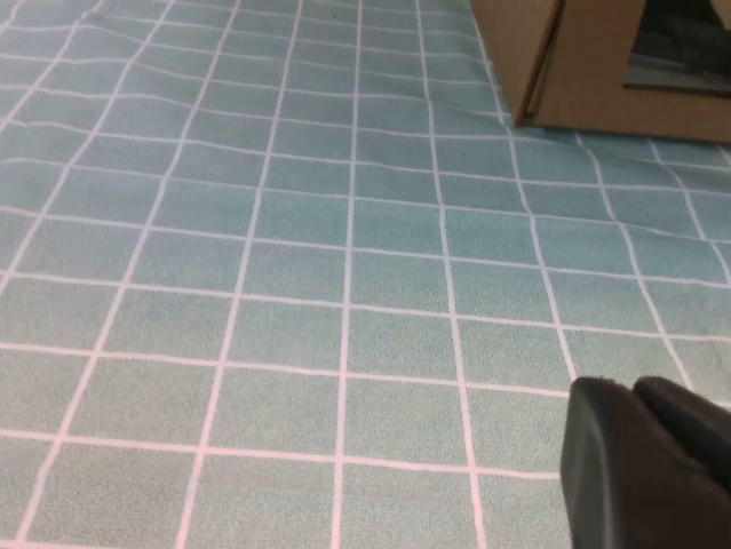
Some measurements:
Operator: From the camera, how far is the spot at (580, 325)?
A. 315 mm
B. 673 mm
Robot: A
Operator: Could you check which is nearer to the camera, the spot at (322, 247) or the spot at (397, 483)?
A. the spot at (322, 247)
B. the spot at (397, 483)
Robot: B
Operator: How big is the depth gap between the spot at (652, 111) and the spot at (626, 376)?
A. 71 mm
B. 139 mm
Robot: B
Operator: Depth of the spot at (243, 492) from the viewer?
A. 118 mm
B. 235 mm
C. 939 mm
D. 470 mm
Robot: B
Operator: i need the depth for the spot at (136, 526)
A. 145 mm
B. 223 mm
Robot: B
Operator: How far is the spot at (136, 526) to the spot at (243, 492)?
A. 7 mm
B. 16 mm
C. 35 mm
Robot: C
